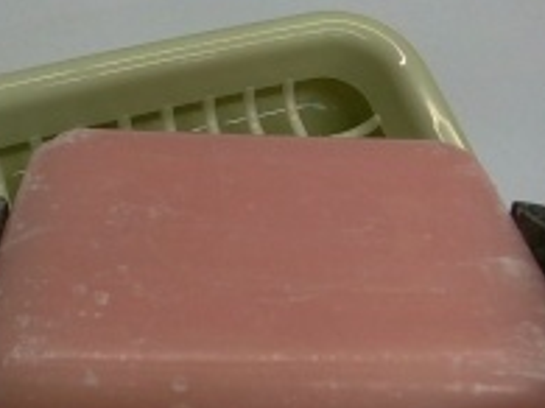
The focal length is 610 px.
Quick one: depth of the pink soap bar at pixel (275,314)? Round it.
Around 3 in.
Would you say pixel (247,314) is behind pixel (65,48), depth-wise, from the camera's view? True or false?
False.
From the camera, how far is pixel (6,146)? Round it.
Around 5 in.
Report the depth value at pixel (325,266). Round it.
Around 3 in.
